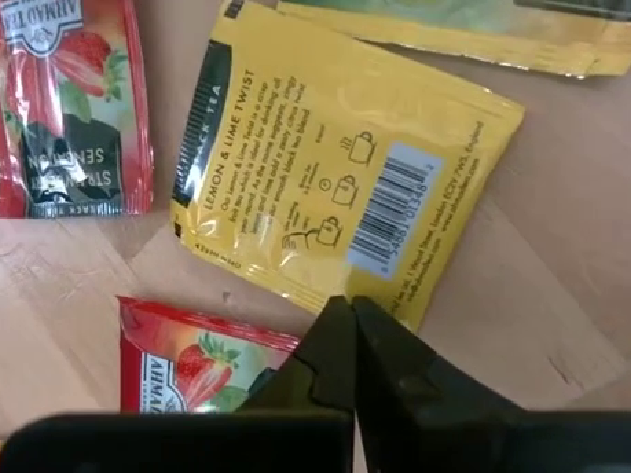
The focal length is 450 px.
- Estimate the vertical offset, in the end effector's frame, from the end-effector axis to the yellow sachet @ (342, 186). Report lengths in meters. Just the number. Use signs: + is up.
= 0.031
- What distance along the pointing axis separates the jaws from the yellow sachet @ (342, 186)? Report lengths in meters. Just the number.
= 0.010
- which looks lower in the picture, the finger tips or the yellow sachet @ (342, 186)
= the finger tips
